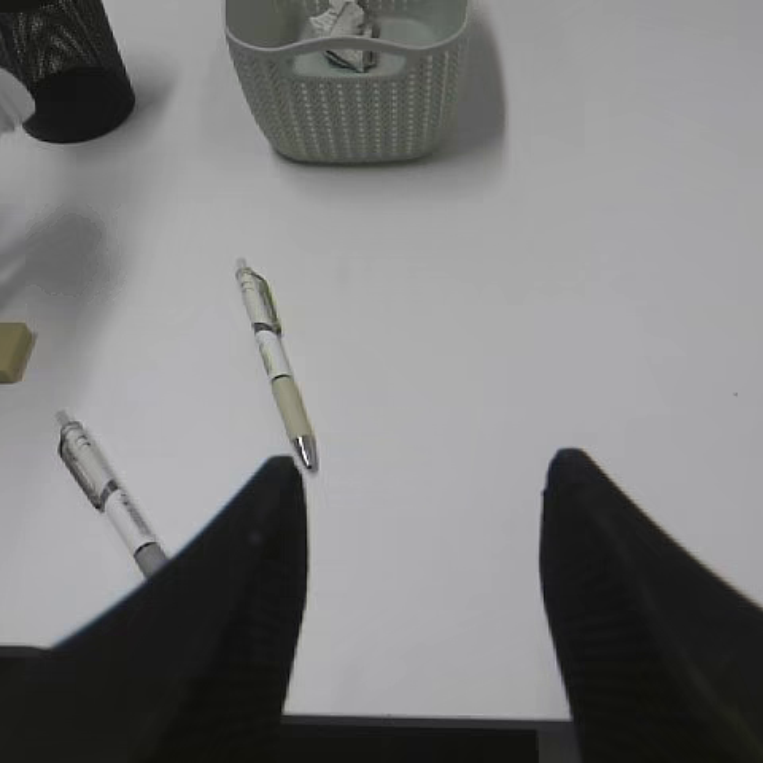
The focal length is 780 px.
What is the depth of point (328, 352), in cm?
42.4
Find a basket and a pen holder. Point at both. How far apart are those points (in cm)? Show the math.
Basket: pixel (350, 78), depth ≈ 44.6 cm
Pen holder: pixel (46, 65), depth ≈ 49.2 cm
Offset across the image ≈ 19.6 cm
Depth offset = 49.2 - 44.6 = 4.6 cm
Distance = √(offset across the image² + depth offset²) = √(19.6² + 4.6²) = 20.1 cm
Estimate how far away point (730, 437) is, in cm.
39.3
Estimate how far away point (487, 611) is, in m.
0.341
